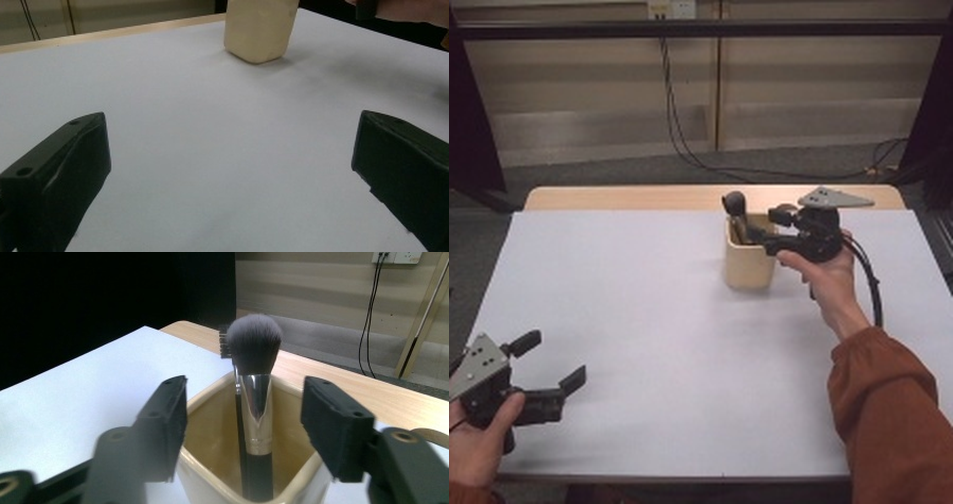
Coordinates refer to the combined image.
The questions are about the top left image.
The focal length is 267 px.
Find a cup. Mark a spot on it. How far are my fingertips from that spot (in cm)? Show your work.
Where the fingertips would meet: pixel (227, 123), depth ~ 11.4 cm
Cup: pixel (262, 16), depth ~ 35.0 cm
Ahead = object depth - fingertip depth = 35.0 - 11.4 = 23.6 cm
Right of the fingertips ~ 6.7 cm
Down from the fingertips ~ -12.5 cm
Distance = sqrt(ahead**2 + right**2 + down**2) = sqrt(23.6**2 + 6.7**2 + (-12.5)**2) = 27.5 cm
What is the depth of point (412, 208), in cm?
7.2
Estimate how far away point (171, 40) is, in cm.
44.6
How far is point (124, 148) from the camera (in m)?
0.234
